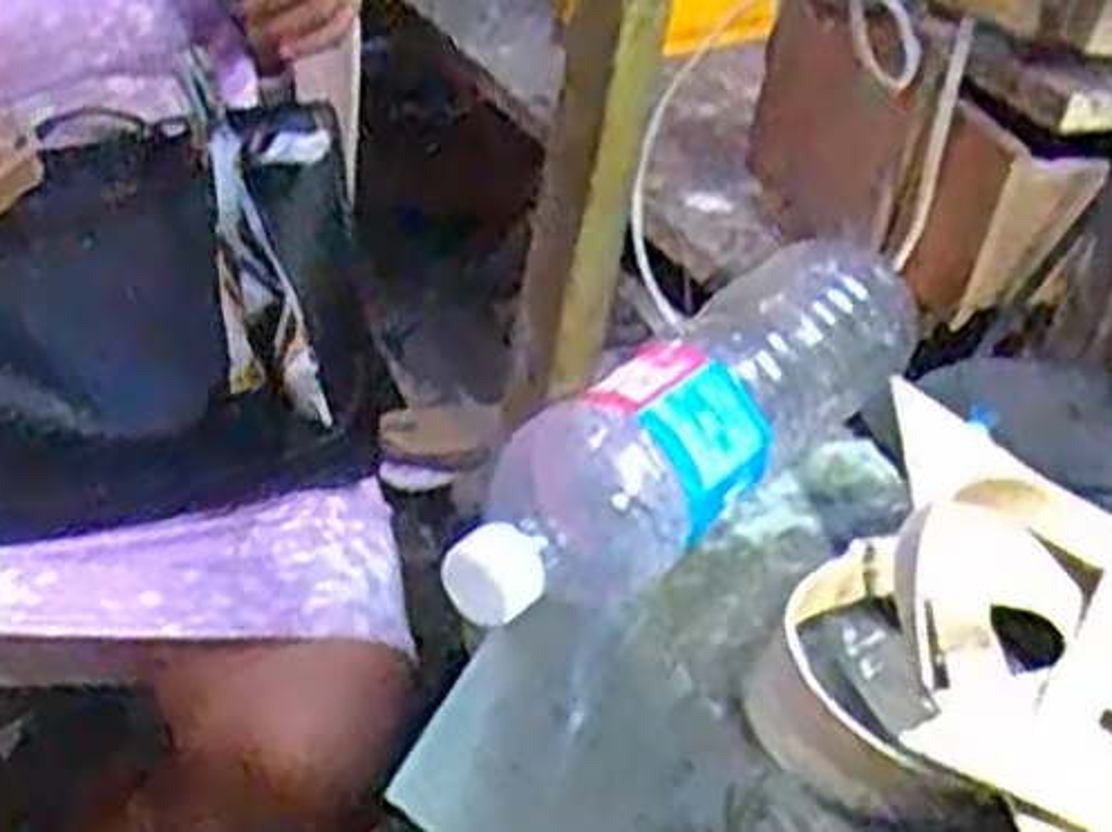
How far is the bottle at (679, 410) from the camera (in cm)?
66.0
